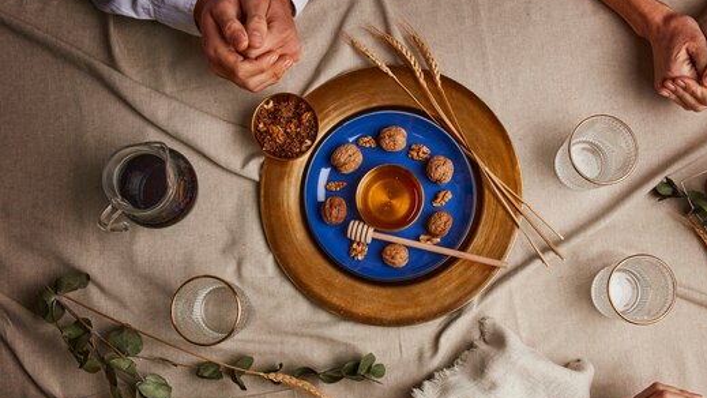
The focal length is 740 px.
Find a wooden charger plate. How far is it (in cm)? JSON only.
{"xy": [388, 295], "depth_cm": 92.2}
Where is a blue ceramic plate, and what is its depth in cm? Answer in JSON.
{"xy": [379, 157], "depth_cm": 94.2}
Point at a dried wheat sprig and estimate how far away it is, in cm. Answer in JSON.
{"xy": [202, 357], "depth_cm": 93.6}
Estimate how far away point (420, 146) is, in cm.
93.6
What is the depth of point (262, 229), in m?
0.94
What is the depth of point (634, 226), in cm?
96.5
